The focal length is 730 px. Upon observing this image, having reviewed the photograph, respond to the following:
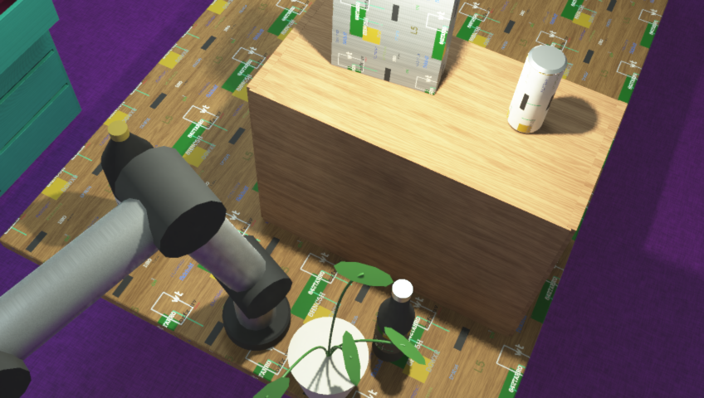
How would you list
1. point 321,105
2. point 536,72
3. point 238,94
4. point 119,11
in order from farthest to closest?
point 119,11
point 238,94
point 321,105
point 536,72

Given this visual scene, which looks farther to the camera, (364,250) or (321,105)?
(364,250)

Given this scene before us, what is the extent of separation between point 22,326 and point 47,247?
624 mm

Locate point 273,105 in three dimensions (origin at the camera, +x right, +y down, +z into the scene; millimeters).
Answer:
(-118, -140, 1094)

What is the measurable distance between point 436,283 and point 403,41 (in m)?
0.451

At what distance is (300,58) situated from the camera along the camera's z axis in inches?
44.57

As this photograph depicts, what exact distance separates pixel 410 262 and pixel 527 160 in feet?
1.023

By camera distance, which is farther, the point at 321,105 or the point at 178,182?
the point at 321,105

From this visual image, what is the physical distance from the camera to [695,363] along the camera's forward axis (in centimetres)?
202.3

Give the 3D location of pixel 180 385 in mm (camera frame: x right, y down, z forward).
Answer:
(-452, 492, 1924)

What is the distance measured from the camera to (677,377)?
1998 mm

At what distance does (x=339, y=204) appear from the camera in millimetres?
1227

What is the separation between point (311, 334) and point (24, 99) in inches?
54.72

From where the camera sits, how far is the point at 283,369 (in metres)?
1.252

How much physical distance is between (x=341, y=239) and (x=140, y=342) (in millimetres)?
922

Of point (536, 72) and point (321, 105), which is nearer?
point (536, 72)

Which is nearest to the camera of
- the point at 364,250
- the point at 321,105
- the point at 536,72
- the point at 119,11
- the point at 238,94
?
the point at 536,72

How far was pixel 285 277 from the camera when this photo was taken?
1.124 m

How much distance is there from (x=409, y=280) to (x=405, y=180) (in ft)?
0.970

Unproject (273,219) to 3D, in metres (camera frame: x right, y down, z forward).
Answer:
(-0.149, 0.039, 1.389)

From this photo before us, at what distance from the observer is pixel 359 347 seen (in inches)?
45.59

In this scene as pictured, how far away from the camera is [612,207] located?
229.1cm

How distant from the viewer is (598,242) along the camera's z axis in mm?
2220
